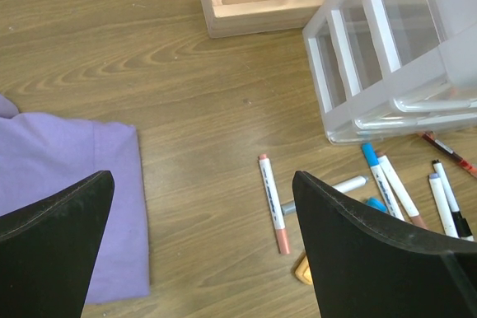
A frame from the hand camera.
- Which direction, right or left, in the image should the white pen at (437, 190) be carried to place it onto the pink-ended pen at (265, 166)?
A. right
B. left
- B
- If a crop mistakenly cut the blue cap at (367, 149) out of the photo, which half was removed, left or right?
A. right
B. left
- A
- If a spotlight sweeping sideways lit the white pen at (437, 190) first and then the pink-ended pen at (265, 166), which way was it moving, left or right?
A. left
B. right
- A
